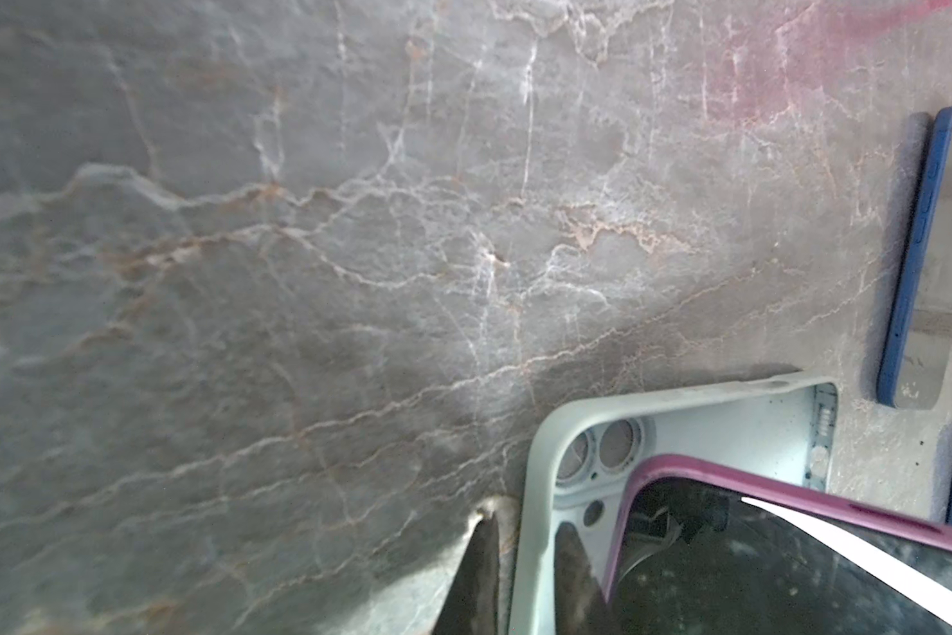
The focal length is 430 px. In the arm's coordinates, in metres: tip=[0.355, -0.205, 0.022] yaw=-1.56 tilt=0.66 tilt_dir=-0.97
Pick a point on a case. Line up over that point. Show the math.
Case: pixel (731, 428)
Where the gripper would land: (493, 509)
Error right in the image ≈ 0.092 m
Error up in the image ≈ 0.000 m
Image right, in the arm's axes = (cos(yaw), sin(yaw)) = (cos(-1.56), sin(-1.56)) = (0.011, -1.000)
Image up, in the arm's axes = (-sin(yaw), cos(yaw)) = (1.000, 0.011)
Move = error right × image right + error up × image up = 0.092 × (0.011, -1.000) + 0.000 × (1.000, 0.011) = (0.001, -0.092) m
New position = tip + move = (0.355, -0.205) + (0.001, -0.092) = (0.356, -0.297) m
Distance to move = √(0.001² + (-0.092)²) = 0.092 m
Lined up before the move (within 0.02 m)? 0.092 ≥ 0.02, so no
